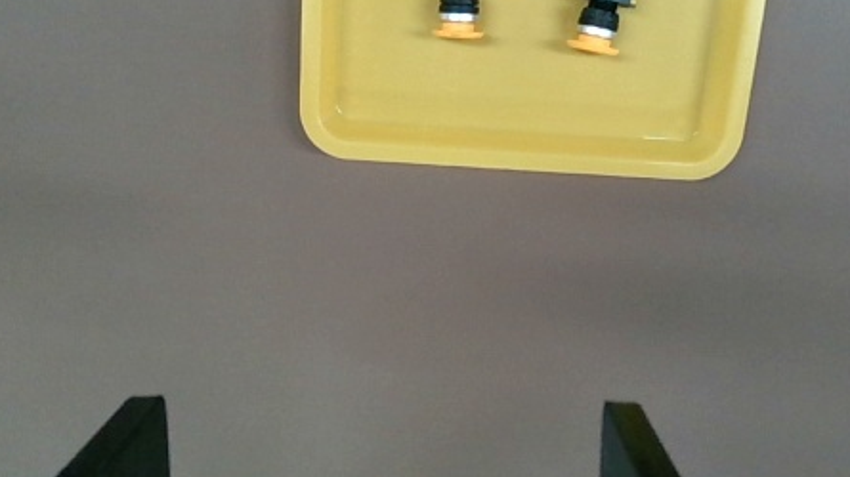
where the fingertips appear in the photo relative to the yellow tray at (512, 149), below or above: Below
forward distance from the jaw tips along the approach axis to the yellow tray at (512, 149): 0.40 m
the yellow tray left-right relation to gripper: Right
